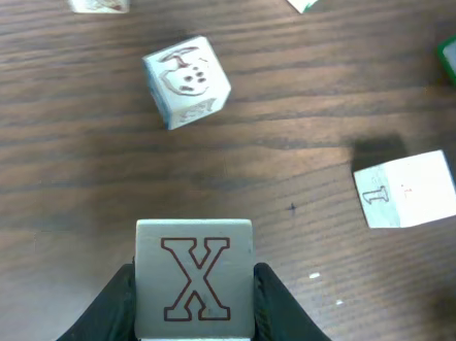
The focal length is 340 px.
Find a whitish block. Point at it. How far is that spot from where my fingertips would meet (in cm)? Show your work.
Where the fingertips would meet: pixel (189, 284), depth ≈ 9.5 cm
Whitish block: pixel (193, 252), depth ≈ 8.3 cm
Ahead = object depth - fingertip depth = 8.3 - 9.5 = -1.2 cm
Right of the fingertips ≈ 0.1 cm
Down from the fingertips ≈ -1.2 cm
Total distance = √(ahead² + right² + down²) = √((-1.2)² + 0.1² + (-1.2)²) = 1.7 cm
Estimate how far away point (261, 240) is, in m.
0.172
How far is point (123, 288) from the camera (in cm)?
7.8
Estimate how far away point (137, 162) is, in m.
0.174
